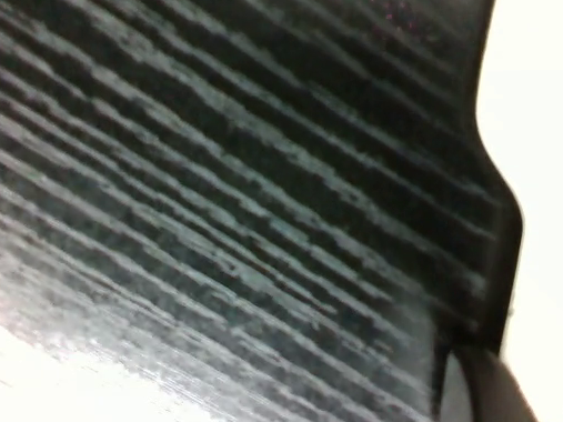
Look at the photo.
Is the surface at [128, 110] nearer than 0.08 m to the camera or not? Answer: no
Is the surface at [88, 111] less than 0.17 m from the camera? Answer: yes
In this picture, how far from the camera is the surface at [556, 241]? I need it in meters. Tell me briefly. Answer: I'd estimate 0.123 m.
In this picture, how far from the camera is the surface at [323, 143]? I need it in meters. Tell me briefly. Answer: Somewhere near 0.116 m.
